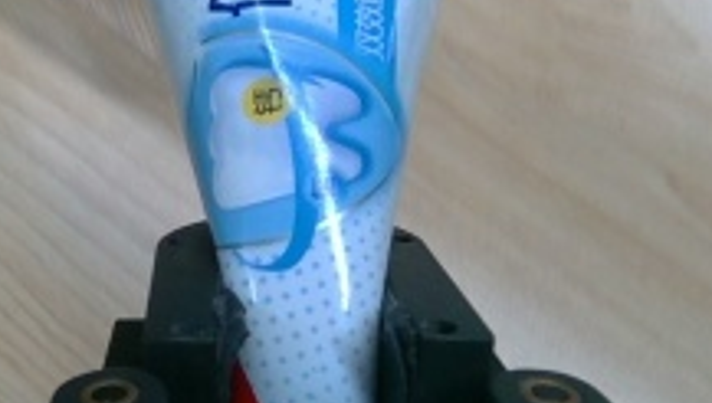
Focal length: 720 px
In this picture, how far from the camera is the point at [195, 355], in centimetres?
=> 7 centimetres.
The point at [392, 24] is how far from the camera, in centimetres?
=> 8 centimetres.
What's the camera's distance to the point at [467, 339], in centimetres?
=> 8 centimetres.
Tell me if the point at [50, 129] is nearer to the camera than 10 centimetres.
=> No.
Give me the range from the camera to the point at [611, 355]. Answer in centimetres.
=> 22 centimetres.
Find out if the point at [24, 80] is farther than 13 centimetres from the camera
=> Yes.
